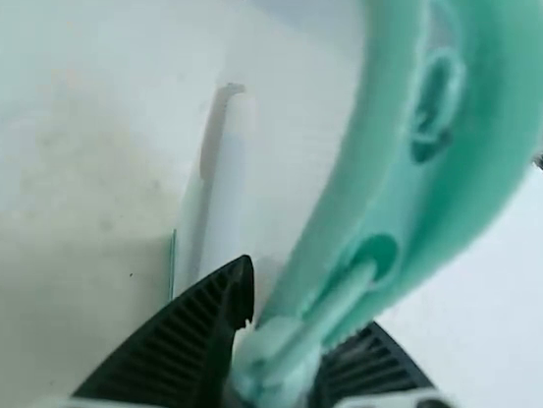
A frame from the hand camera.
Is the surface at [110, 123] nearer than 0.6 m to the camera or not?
Yes

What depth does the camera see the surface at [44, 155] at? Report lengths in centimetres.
Approximately 26 cm

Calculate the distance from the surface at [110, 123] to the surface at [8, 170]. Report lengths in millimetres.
Approximately 65 mm

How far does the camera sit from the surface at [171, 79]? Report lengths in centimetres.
Approximately 32 cm

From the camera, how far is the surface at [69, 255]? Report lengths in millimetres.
Approximately 228 mm

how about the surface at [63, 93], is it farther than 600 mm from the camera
No

